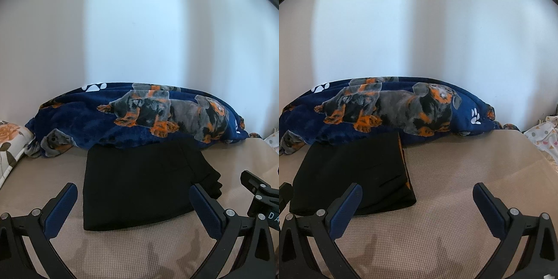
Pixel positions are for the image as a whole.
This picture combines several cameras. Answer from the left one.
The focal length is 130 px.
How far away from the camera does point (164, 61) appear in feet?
1.328

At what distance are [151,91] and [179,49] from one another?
0.205 m

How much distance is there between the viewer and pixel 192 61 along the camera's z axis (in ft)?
1.338

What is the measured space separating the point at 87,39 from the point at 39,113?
0.306 meters

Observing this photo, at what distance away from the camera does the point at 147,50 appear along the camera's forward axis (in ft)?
1.242

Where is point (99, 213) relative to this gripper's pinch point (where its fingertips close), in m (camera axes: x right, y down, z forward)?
(-0.061, 0.089, 0.069)

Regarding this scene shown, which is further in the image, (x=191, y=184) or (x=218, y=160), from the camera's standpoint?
(x=218, y=160)

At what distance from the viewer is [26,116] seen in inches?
16.54

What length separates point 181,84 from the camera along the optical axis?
1.493 ft

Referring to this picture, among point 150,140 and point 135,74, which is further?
point 135,74

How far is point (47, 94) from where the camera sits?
40.1cm

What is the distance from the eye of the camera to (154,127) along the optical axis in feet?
1.181

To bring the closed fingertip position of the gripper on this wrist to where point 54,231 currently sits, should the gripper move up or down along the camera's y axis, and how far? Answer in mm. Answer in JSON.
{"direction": "down", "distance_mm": 22}

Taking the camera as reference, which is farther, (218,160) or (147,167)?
(218,160)

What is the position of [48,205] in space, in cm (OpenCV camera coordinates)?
(-6.4, 4.6, 6.8)

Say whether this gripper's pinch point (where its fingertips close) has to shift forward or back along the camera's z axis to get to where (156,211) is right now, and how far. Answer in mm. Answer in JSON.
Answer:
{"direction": "forward", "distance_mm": 89}

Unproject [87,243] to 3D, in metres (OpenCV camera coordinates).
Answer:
(-0.090, 0.184, 0.164)

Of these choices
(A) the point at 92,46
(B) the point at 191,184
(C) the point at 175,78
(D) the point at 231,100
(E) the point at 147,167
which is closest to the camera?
(B) the point at 191,184

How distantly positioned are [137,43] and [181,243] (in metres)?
0.550

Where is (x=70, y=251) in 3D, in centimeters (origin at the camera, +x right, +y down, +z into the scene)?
(-11.8, 19.5, 14.4)

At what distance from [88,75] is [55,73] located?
0.133 meters

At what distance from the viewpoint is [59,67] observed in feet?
1.185

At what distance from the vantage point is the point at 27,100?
1.277 feet

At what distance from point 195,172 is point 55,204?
0.278 m

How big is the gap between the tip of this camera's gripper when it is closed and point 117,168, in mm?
178

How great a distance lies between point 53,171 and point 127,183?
223 millimetres

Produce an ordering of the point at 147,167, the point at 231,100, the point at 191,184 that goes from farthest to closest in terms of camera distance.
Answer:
1. the point at 231,100
2. the point at 147,167
3. the point at 191,184
